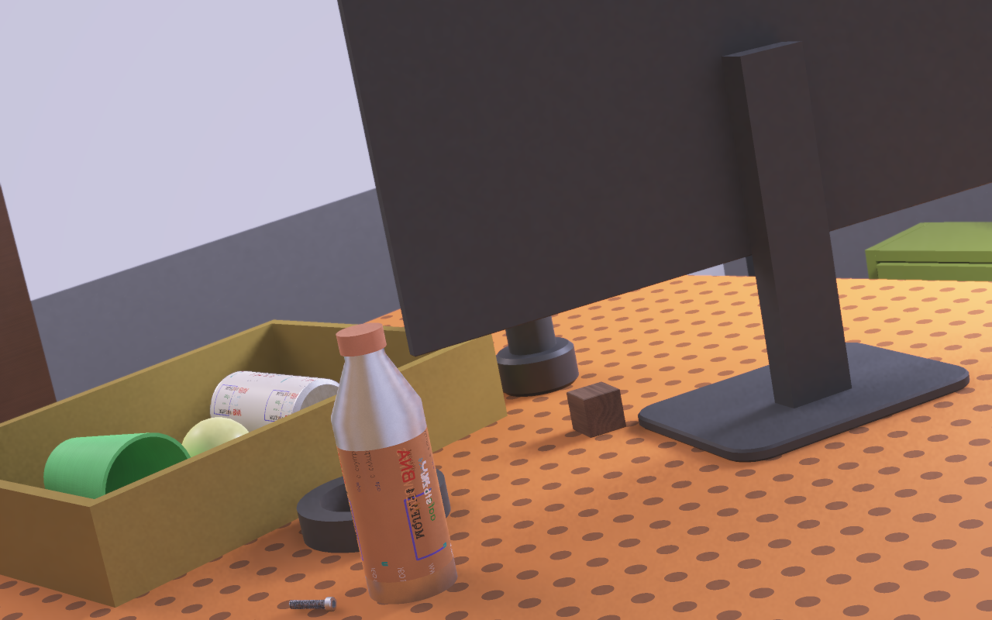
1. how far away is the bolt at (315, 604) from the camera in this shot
108 cm
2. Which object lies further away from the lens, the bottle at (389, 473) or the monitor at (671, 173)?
the monitor
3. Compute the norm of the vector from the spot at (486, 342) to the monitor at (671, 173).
26 cm
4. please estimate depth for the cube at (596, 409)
132 cm
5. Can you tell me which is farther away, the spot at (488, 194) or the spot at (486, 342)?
the spot at (486, 342)
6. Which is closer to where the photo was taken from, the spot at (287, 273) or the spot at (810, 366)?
the spot at (810, 366)
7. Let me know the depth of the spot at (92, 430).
147 cm
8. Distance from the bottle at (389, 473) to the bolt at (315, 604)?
11 cm
